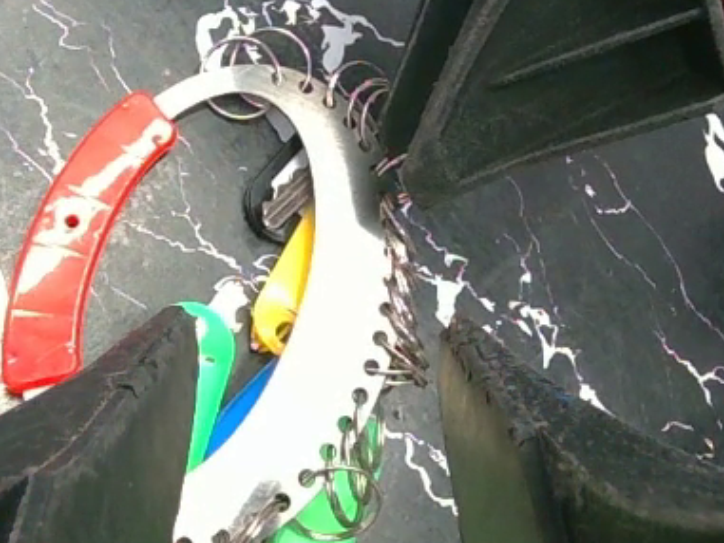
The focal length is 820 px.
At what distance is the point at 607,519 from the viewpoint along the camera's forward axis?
63 millimetres

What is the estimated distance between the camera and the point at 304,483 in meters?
0.194

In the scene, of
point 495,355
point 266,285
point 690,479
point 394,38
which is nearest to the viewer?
point 690,479

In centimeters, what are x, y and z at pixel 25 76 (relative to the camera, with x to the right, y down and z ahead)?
(-8.6, -5.0, 20.4)

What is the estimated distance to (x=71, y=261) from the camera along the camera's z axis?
19.4 centimetres

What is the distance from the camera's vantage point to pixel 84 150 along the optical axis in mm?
203

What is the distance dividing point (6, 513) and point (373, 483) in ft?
0.523

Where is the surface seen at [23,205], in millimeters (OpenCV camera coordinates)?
(-83, -16, 197)

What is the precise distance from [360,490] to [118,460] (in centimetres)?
12.2

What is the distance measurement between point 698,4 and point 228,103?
0.122 m

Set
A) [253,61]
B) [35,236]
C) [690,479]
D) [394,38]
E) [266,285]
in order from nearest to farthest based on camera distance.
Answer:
[690,479]
[35,236]
[266,285]
[253,61]
[394,38]

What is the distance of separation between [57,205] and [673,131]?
0.225 m

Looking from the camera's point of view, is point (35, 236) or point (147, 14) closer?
point (35, 236)

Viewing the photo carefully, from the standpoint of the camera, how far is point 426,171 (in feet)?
0.662

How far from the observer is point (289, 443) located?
0.195 m

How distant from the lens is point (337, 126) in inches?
9.04

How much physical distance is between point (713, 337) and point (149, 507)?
0.238 metres

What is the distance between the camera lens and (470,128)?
19.8cm

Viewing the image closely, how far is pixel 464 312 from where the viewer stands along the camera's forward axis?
9.79 inches

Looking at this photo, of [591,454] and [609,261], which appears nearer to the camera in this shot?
[591,454]

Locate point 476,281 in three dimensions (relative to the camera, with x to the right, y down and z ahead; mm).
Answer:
(34, 3, 253)

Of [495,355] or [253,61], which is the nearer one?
[495,355]

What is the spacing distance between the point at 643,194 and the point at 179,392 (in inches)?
8.39
